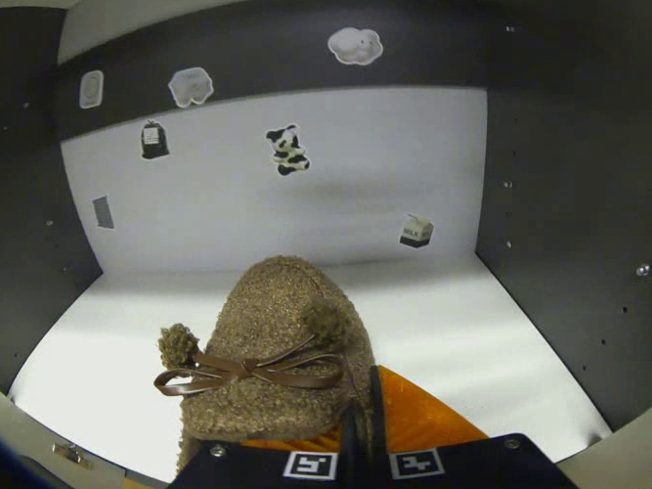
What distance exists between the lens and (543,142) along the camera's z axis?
0.588 ft

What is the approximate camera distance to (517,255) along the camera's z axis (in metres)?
0.248

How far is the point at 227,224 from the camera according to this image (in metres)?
0.327

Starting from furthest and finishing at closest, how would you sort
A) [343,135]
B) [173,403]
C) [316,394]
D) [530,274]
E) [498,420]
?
[343,135], [530,274], [173,403], [498,420], [316,394]

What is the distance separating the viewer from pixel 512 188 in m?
0.241

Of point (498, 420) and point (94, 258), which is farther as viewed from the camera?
point (94, 258)

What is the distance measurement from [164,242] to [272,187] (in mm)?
156

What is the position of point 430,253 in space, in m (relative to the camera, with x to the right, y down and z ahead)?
(0.121, 0.014, 0.349)

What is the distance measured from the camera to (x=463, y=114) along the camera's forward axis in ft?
0.866

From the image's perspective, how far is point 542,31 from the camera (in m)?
0.131

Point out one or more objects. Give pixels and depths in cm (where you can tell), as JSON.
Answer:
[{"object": "fuzzy brown bow-trimmed shoe", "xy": [273, 359]}, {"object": "white cabinet shelf", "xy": [454, 349], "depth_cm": 21.9}]

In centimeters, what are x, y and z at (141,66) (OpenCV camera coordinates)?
(-19.9, -19.8, 23.0)

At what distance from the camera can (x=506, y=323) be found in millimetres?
234

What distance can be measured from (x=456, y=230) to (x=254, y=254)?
23.1 cm

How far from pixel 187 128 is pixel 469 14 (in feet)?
1.034

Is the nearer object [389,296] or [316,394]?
[316,394]

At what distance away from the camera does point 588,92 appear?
4.51 inches

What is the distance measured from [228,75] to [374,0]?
16.3 centimetres
